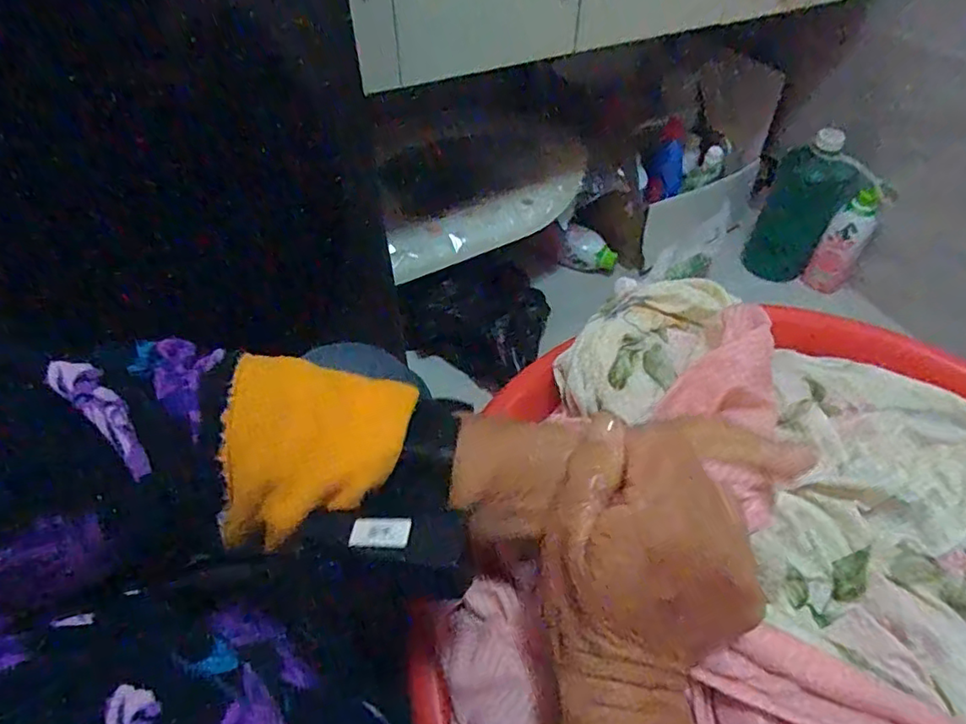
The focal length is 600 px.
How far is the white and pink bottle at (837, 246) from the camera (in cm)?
102.5
